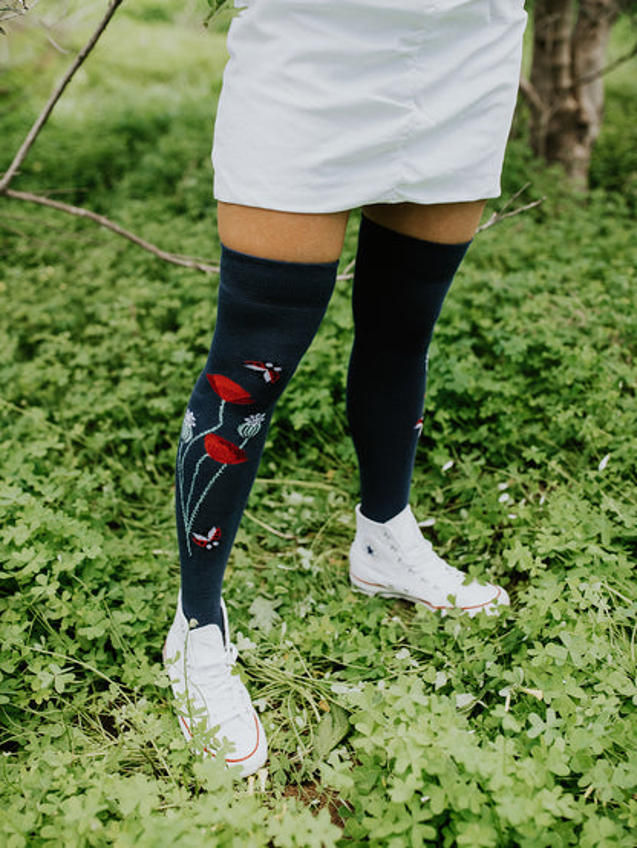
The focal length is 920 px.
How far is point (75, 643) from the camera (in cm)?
130.2
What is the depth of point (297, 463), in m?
1.81
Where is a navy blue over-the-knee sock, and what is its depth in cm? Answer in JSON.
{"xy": [238, 410], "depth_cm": 109.1}
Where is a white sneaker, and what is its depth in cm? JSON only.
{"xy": [213, 692], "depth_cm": 122.7}
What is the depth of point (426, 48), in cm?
98.4
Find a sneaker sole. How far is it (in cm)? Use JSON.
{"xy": [421, 602], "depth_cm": 143.9}
